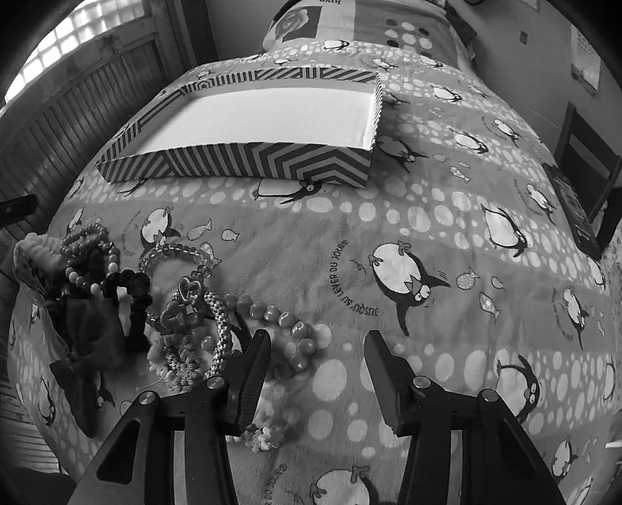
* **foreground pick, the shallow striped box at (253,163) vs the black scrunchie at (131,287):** The black scrunchie.
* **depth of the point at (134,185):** 20 cm.
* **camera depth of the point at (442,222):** 16 cm.
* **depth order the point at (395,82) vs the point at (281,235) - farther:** The point at (395,82).
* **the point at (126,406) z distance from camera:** 10 cm.
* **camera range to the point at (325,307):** 13 cm.
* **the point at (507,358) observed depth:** 11 cm.
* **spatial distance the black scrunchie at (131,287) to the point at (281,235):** 10 cm.
